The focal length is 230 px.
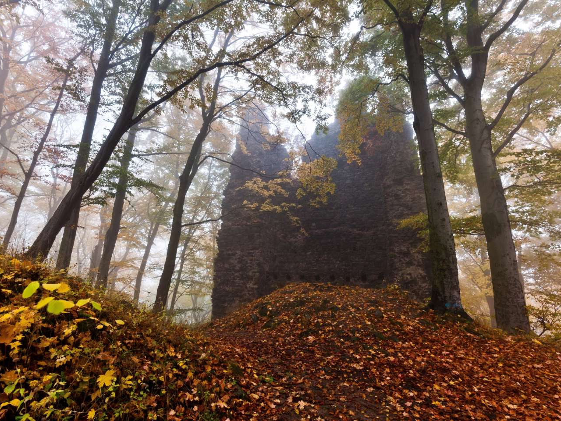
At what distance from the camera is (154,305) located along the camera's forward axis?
17.7 feet

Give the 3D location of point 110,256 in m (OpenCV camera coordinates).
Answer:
(-7.14, 1.93, 9.48)

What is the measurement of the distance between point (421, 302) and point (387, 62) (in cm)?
709

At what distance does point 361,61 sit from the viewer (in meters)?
8.46

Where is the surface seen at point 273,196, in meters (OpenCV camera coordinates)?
(-0.48, -0.80, 13.57)

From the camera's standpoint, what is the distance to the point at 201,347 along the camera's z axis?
341cm

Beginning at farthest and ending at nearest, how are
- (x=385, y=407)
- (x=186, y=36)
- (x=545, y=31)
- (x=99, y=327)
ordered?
1. (x=545, y=31)
2. (x=186, y=36)
3. (x=385, y=407)
4. (x=99, y=327)

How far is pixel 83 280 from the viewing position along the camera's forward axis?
3.53 m

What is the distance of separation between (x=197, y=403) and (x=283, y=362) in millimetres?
2117

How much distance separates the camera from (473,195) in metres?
16.8

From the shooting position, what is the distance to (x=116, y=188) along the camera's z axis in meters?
7.91

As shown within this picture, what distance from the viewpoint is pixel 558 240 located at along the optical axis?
7.69 m

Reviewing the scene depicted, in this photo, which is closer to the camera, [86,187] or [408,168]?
[86,187]

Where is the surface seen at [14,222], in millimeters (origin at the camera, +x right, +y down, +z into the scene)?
(-9184, 414, 7654)

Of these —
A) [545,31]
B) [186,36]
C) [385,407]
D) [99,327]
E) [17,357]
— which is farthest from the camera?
[545,31]

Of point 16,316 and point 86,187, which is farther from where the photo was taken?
point 86,187

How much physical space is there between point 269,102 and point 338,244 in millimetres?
7434

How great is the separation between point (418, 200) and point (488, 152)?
3.79 meters

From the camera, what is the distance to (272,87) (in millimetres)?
6339

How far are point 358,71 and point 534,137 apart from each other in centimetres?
1553

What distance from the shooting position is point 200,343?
11.8ft

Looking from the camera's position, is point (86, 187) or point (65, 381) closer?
point (65, 381)

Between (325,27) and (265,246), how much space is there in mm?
9077
